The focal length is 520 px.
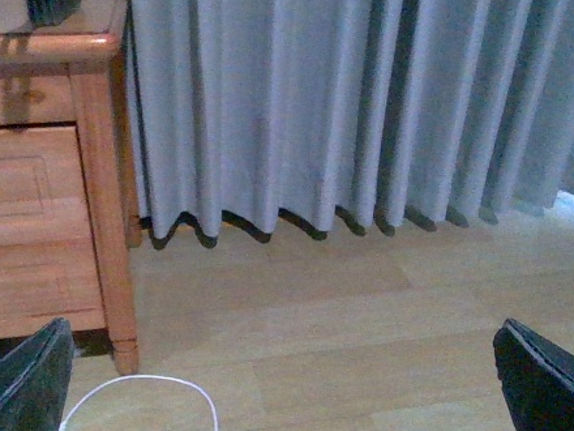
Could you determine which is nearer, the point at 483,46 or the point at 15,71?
the point at 15,71

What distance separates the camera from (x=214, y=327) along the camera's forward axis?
37.25 inches

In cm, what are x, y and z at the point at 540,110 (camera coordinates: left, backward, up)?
(-47.2, -101.7, 19.6)

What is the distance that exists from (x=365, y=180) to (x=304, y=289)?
251 millimetres

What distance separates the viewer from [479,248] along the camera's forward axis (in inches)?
46.97

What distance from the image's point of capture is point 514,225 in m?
1.25

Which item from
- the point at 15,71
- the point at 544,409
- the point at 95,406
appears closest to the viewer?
the point at 544,409

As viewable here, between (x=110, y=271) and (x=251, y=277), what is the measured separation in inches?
17.85

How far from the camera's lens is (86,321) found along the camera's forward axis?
0.66m

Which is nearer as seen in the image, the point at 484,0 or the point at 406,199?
the point at 484,0

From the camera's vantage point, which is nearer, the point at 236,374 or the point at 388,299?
the point at 236,374

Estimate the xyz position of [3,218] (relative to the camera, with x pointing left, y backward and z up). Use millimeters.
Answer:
(333, -581, -4)

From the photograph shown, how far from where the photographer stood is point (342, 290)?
41.65 inches

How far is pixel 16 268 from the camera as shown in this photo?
1.995 feet

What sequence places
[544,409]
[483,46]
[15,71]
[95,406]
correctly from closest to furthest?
[544,409] < [15,71] < [95,406] < [483,46]

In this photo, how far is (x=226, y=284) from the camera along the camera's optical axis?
1.05m

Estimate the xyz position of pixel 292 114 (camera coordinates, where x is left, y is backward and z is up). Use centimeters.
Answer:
(-0.9, -93.9, 18.1)

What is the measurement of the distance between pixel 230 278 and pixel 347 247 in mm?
279

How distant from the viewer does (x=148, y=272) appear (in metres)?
1.05

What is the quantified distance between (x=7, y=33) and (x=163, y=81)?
360mm

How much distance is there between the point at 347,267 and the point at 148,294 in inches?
16.52

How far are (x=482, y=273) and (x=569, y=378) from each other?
43.60 inches

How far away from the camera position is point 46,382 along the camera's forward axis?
0.278ft
